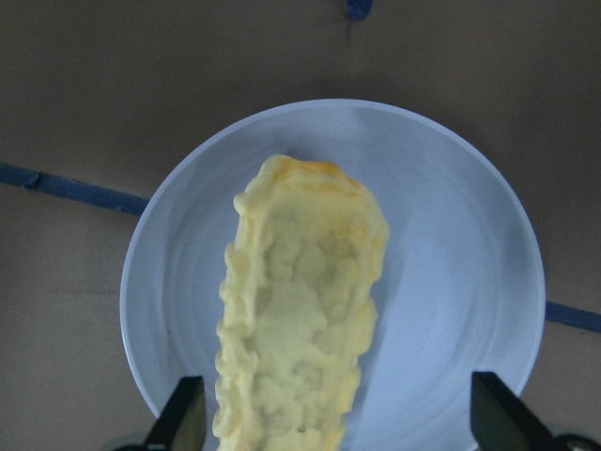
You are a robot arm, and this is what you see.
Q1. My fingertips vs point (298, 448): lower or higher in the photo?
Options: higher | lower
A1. higher

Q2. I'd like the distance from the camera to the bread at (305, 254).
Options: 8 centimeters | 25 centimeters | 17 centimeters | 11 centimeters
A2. 17 centimeters

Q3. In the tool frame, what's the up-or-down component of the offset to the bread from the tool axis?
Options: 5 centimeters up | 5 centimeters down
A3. 5 centimeters up

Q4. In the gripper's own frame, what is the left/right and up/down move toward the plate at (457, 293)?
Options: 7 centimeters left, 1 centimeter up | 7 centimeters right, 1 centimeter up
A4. 7 centimeters right, 1 centimeter up

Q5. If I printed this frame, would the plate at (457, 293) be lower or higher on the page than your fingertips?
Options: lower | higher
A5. higher

